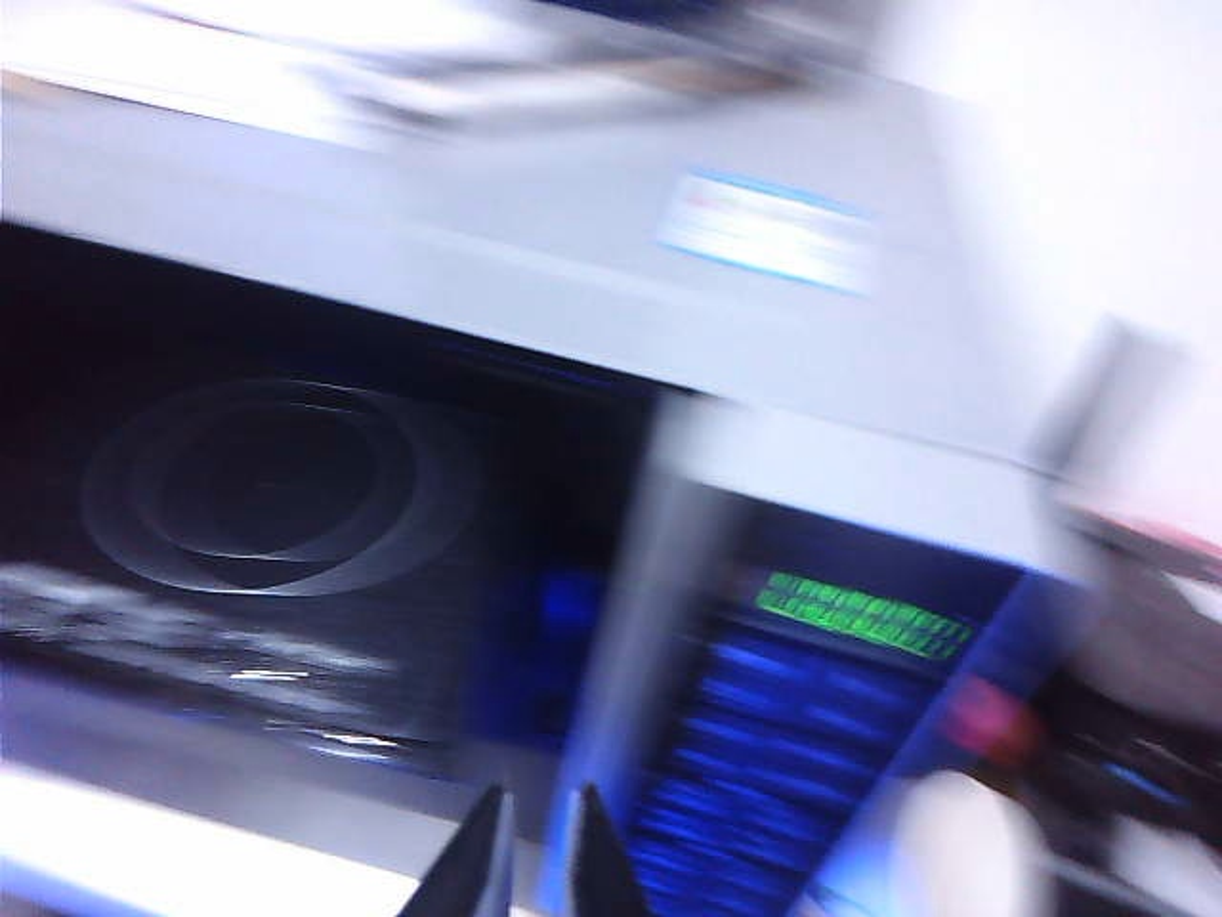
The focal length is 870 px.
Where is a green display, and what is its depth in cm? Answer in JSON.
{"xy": [837, 610], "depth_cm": 19.4}
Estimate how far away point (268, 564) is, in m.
0.41
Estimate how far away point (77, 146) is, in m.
0.24
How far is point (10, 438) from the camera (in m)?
0.44
